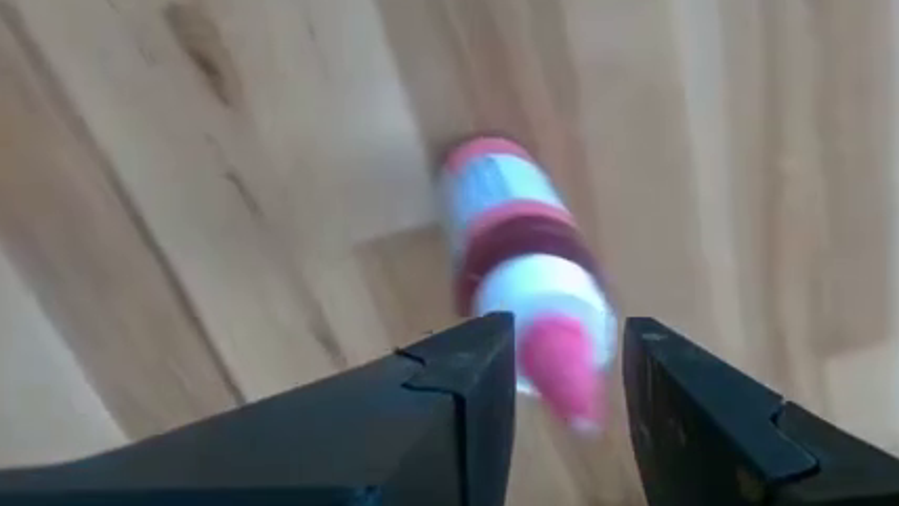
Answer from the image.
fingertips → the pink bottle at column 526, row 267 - 0.034 metres
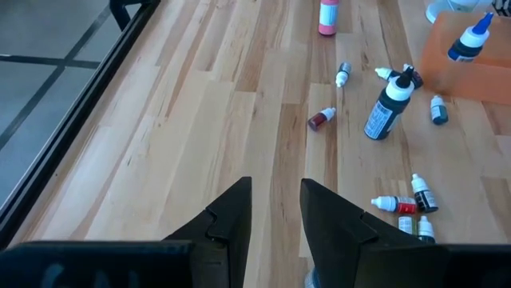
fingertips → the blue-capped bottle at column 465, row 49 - 0.389 metres
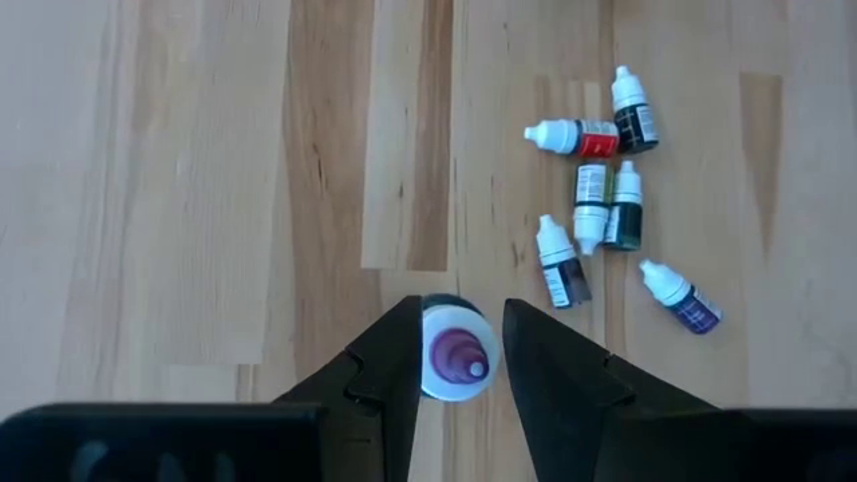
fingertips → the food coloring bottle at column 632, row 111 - 0.181 metres
